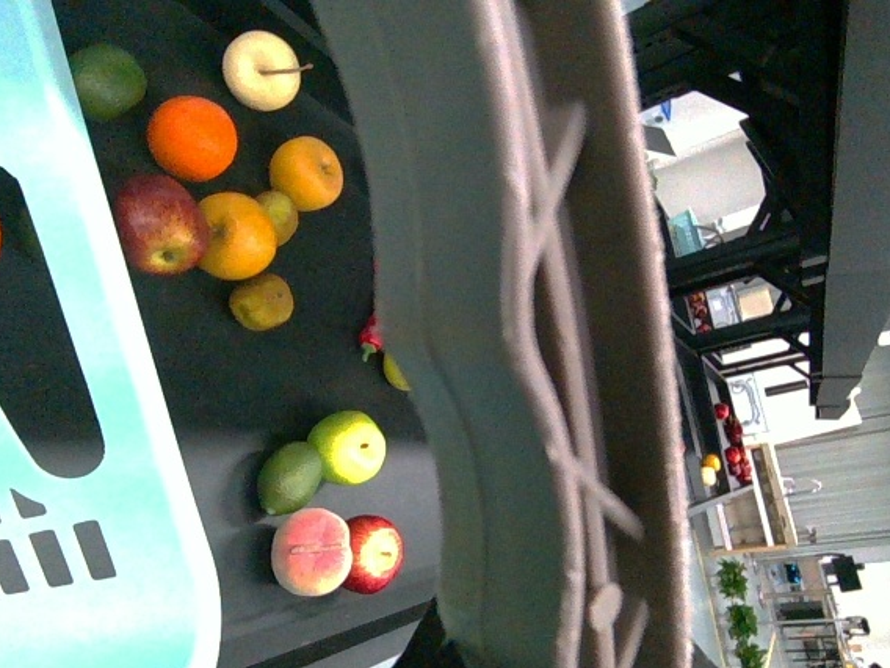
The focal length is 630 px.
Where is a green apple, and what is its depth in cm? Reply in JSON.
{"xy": [350, 442], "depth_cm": 63.9}
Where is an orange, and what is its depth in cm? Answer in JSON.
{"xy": [190, 134], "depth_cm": 55.5}
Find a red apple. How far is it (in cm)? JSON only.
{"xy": [162, 223], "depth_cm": 50.1}
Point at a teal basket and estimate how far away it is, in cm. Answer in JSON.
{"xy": [96, 591], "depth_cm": 21.3}
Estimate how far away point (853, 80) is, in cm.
36.4
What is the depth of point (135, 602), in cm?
21.0
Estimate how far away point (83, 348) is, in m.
0.20
